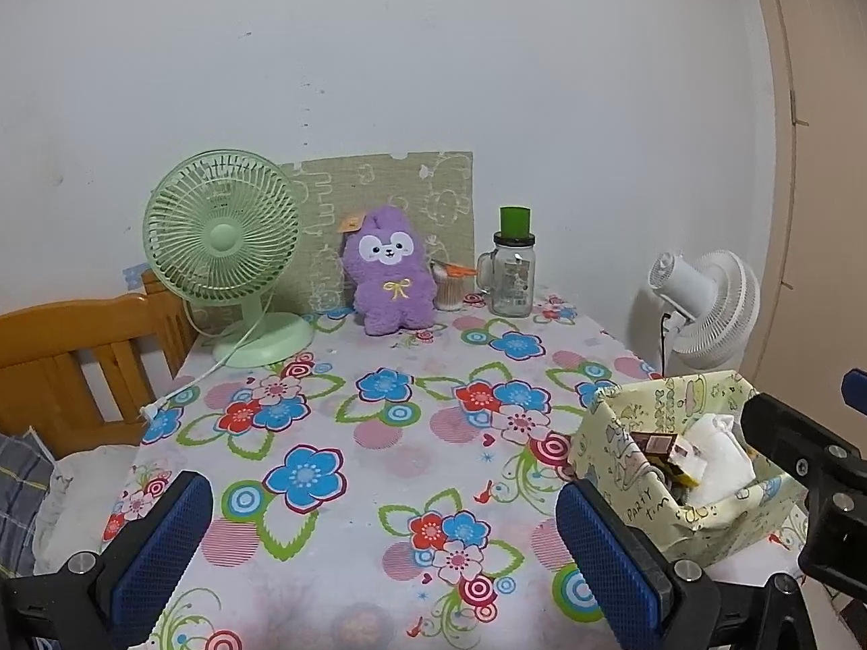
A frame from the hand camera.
Please tell me the depth of the purple plush as seen from the camera.
1: 44.3 cm
2: 67.5 cm
Answer:
2
Pick the nearer of the green fan and the wooden headboard.
1: the green fan
2: the wooden headboard
Answer:
1
Do you know how wide the purple plush is?
1: 128.9 cm
2: 27.4 cm
3: 12.6 cm
4: 59.4 cm
Answer:
3
How far back from the lens is the fabric basket?
1: 4.5 cm
2: 9.4 cm
3: 19.7 cm
Answer:
3
